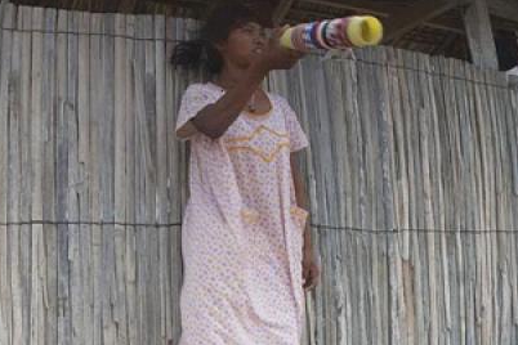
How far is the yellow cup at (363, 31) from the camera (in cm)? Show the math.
Edges: (347, 31), (383, 31)
Real size: about 9.9 cm
Size in the image = 383 - 347 = 36 px
Focal length: about 830 px
Depth = focal length * real size / size in the image = 830 * 9.9 / 36 = 228.2 cm
